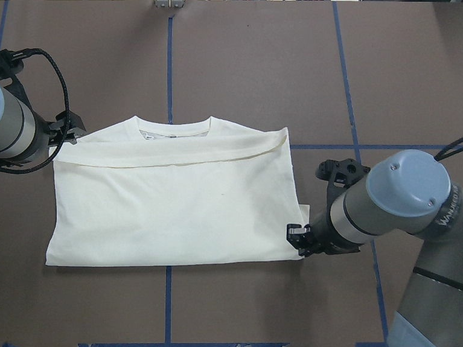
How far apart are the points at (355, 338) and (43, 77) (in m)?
0.843
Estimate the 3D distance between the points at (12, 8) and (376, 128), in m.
0.895
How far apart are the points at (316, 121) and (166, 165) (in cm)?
35.0
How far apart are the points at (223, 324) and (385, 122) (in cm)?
56.8
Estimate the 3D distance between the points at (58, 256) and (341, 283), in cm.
53.4
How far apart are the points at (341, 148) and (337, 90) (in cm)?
14.7
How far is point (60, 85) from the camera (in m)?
0.950
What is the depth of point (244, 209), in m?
0.825
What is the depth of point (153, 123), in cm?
91.4
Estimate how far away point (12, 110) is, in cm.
43.6
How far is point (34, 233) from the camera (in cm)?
82.7
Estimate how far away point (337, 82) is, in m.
0.967
